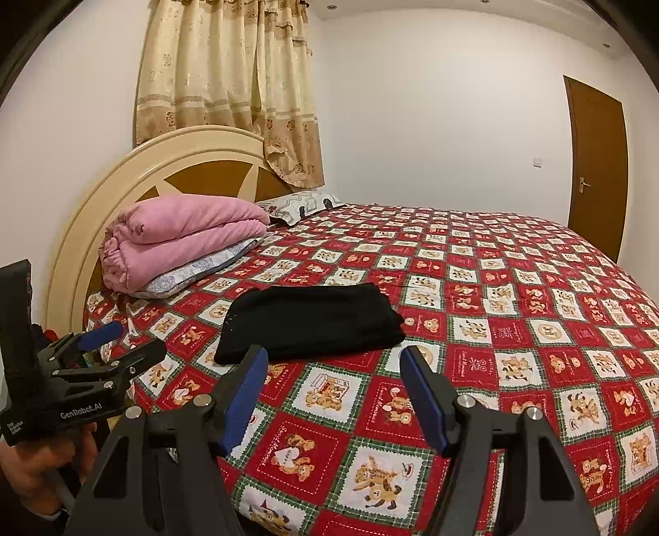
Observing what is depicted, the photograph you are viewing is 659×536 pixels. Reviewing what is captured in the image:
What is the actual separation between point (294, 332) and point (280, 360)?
4.9 centimetres

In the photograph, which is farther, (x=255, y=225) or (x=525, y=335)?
(x=255, y=225)

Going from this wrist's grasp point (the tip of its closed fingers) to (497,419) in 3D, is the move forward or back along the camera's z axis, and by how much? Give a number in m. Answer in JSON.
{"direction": "back", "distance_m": 0.068}

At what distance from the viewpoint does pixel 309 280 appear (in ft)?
1.988

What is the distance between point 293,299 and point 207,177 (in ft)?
3.097

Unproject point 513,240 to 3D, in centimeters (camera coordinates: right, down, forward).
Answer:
(73.2, -17.4, 81.9)

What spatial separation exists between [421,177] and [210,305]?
86.63 inches

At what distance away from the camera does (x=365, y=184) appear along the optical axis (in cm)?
234.0

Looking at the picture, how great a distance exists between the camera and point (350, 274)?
628 millimetres

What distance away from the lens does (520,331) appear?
1.189 feet

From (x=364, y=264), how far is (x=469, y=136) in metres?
2.043

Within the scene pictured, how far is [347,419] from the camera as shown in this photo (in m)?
0.268

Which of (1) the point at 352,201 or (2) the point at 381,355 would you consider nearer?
(2) the point at 381,355

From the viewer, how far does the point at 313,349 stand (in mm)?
355

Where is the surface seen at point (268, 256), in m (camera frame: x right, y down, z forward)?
(-0.203, -0.085, 0.786)

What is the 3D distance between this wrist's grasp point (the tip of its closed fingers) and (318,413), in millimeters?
193

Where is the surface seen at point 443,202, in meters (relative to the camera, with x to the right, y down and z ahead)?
(1.043, -0.757, 2.133)

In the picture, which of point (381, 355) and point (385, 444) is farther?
point (381, 355)

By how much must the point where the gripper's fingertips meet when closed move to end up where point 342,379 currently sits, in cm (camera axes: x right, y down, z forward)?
(1.3, 9.3, 19.4)

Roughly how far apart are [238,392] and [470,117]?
2.565 meters

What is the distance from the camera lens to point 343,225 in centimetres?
108.0

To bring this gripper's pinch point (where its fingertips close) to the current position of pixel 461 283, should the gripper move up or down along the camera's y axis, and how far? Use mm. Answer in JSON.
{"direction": "up", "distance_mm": 35}

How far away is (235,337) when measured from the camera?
37.1 centimetres

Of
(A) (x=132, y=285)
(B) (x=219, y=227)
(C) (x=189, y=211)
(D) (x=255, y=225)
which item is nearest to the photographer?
(A) (x=132, y=285)

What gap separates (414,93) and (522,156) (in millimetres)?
1164

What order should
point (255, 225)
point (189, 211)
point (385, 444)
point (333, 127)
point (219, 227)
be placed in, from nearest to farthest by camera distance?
point (385, 444)
point (189, 211)
point (219, 227)
point (255, 225)
point (333, 127)

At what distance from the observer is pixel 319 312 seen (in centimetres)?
40.7
